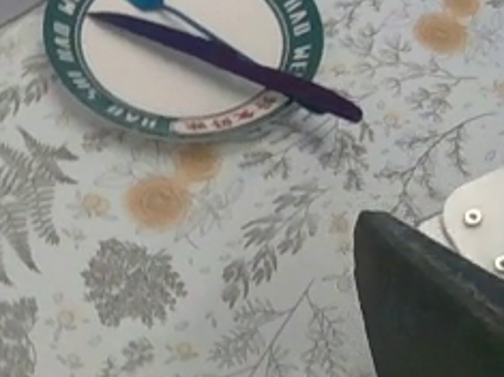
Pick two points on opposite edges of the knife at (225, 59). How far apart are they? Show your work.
Actual size ~ 19.5 cm
Edge pixels: (114, 13), (361, 117)
Size in pixels = sqrt((361 - 114)**2 + (117 - 13)**2) = 268 px
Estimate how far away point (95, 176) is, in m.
0.556
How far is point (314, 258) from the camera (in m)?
0.525
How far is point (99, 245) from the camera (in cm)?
52.7
